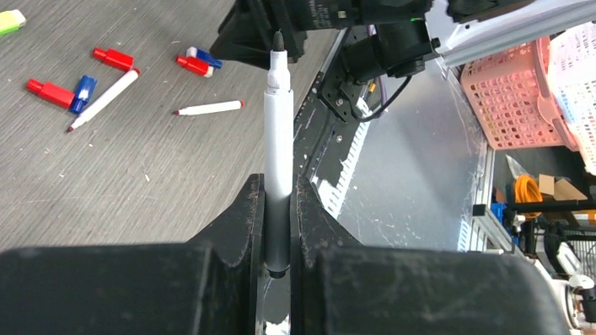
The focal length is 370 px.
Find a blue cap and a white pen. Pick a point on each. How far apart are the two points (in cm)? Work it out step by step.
Blue cap: at (87, 83), depth ≈ 31.2 cm
White pen: at (112, 93), depth ≈ 33.0 cm
Difference in the image plane ≈ 1.5 cm
Depth difference = 33.0 - 31.2 = 1.8 cm
Straight-line distance = √(difference in the image plane² + depth difference²) = √(1.5² + 1.8²) = 2.3 cm
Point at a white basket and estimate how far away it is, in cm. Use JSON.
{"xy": [588, 82], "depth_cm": 70.6}
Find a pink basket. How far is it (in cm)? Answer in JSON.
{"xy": [504, 83], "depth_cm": 80.3}
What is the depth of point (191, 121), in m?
0.387
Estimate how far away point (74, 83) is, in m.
0.318
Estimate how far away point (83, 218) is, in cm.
30.3
